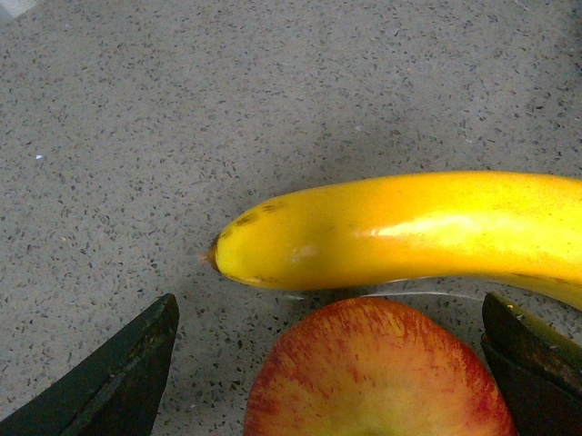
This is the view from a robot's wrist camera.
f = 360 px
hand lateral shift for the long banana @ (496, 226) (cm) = right: 4.7
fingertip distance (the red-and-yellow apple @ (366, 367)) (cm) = 3.1
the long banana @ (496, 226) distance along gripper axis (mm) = 7
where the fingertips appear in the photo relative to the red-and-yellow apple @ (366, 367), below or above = above
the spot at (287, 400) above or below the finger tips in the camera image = below
